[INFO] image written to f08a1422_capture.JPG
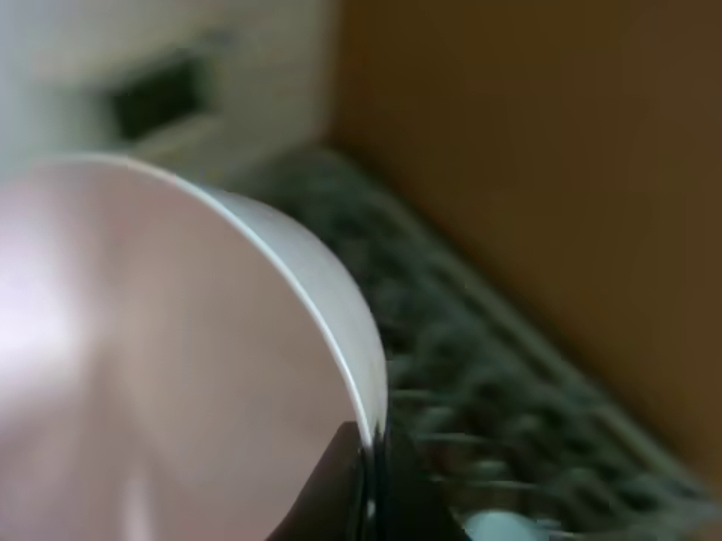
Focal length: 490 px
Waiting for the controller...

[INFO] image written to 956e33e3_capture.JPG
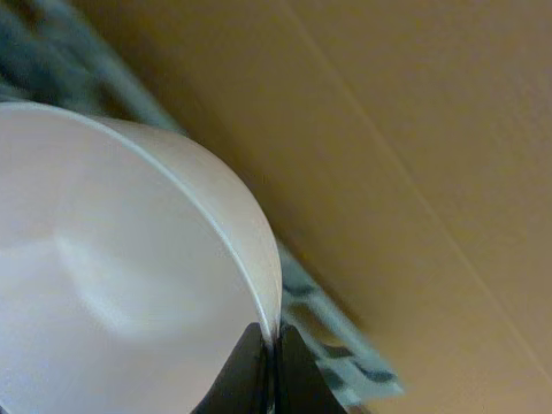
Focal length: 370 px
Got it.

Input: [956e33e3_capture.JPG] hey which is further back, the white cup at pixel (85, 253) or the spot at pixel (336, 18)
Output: The spot at pixel (336, 18)
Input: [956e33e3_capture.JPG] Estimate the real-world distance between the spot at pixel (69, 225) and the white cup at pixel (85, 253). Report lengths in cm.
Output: Roughly 1.1 centimeters
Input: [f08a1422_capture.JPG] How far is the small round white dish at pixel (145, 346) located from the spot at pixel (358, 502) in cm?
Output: Roughly 8.3 centimeters
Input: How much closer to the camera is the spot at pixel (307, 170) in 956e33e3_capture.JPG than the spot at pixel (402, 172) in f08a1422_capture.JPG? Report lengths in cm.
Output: 23.6 centimeters
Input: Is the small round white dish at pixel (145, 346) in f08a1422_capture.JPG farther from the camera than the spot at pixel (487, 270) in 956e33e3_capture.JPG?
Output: No
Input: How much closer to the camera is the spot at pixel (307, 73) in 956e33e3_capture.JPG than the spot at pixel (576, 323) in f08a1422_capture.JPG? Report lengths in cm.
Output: 20.8 centimeters
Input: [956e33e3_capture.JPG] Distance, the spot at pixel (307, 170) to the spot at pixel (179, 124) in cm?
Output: Roughly 9.1 centimeters
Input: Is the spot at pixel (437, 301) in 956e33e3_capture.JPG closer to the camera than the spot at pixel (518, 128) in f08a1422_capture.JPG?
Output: Yes
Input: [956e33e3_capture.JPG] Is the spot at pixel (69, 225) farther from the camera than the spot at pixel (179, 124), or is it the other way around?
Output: The spot at pixel (179, 124)
